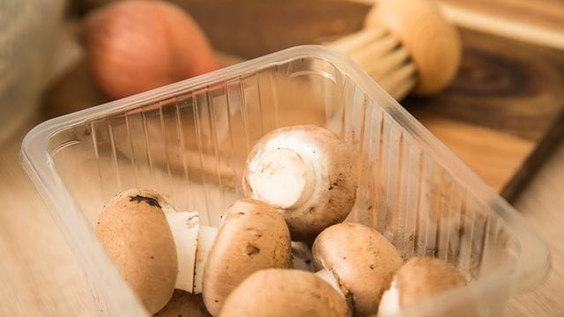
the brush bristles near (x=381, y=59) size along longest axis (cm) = 4
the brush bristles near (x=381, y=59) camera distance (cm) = 61
